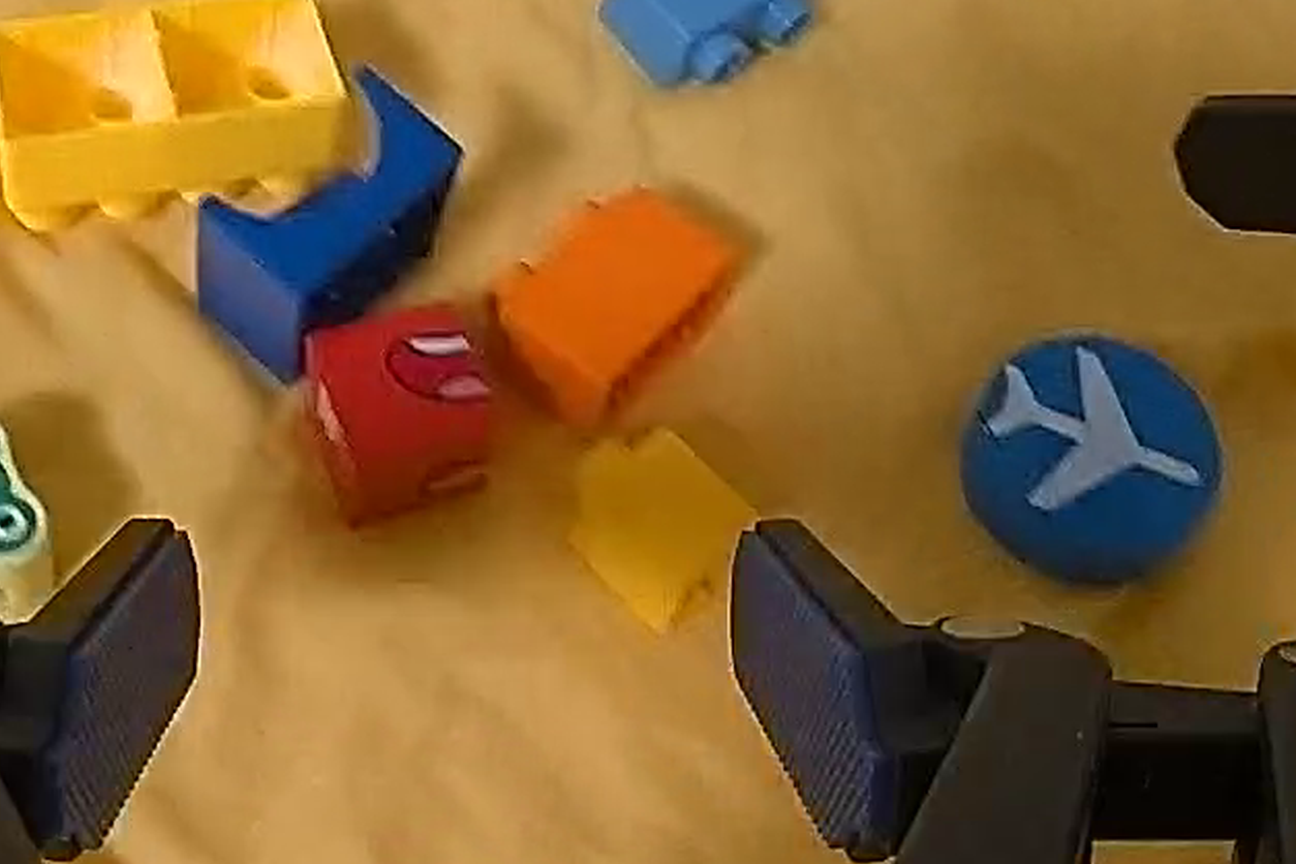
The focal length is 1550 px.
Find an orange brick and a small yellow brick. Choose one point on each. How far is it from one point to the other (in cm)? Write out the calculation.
Orange brick: pixel (614, 296), depth ≈ 20.2 cm
Small yellow brick: pixel (658, 526), depth ≈ 18.3 cm
Difference in the image plane ≈ 2.7 cm
Depth difference = 20.2 - 18.3 = 1.9 cm
Straight-line distance = √(difference in the image plane² + depth difference²) = √(2.7² + 1.9²) = 3.3 cm
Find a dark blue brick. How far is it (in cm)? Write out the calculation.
Position in the image: (329, 240)
Edge pixels: (214, 323), (433, 122)
Apparent size = √((433 - 214)² + (323 - 122)²) = 297 px
Real size ≈ 3.8 cm
Depth = focal length × real size / apparent size = 1550 × 3.8 / 297 = 19.8 cm
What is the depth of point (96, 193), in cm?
20.3
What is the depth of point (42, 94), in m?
0.209
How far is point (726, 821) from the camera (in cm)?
17.1
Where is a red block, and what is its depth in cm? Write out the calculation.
Position in the image: (402, 414)
Edge pixels: (375, 312), (441, 495)
Apparent size = √((441 - 375)² + (495 - 312)²) = 195 px
Real size ≈ 2.4 cm
Depth = focal length × real size / apparent size = 1550 × 2.4 / 195 = 19.1 cm
